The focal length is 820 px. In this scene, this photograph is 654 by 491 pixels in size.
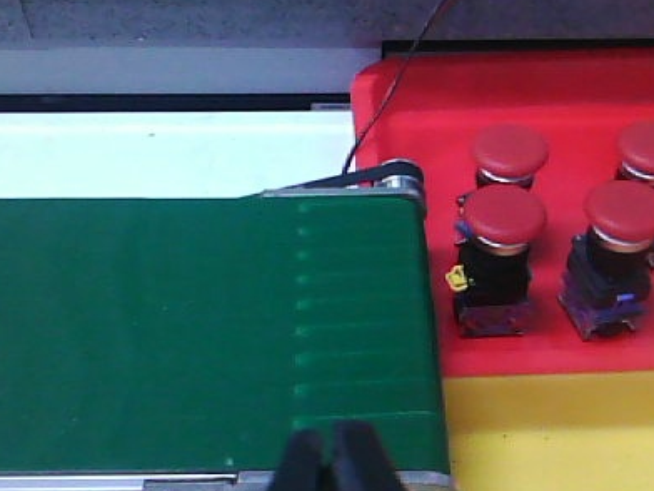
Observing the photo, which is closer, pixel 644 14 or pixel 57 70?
pixel 644 14

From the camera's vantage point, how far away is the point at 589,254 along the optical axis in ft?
1.293

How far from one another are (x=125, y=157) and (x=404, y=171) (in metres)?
0.206

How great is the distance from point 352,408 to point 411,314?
2.08 inches

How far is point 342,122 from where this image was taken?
0.553 m

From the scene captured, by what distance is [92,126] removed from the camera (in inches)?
21.80

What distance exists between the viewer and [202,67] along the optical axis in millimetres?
552

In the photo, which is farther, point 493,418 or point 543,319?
point 543,319

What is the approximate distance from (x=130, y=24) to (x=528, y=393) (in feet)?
1.062

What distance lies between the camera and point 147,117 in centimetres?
55.9

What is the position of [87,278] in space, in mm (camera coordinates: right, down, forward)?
(-106, 14, 365)

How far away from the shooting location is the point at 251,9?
1.651 ft

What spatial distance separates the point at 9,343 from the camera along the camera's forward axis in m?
0.339

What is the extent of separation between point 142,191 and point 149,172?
1.8 centimetres

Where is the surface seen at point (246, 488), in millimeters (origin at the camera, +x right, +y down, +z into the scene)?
(-29, 88, 295)

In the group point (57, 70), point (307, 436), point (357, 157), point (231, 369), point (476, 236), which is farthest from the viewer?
point (57, 70)

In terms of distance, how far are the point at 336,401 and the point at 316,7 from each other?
0.276 m

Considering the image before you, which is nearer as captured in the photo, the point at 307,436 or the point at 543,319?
the point at 307,436

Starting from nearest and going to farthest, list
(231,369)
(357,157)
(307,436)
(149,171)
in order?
(307,436) → (231,369) → (357,157) → (149,171)

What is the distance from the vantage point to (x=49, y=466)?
0.298 m

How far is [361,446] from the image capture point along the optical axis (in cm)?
10.5

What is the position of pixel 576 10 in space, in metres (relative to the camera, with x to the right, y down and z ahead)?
(0.150, -0.140, 0.501)

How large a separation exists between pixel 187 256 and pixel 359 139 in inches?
5.95
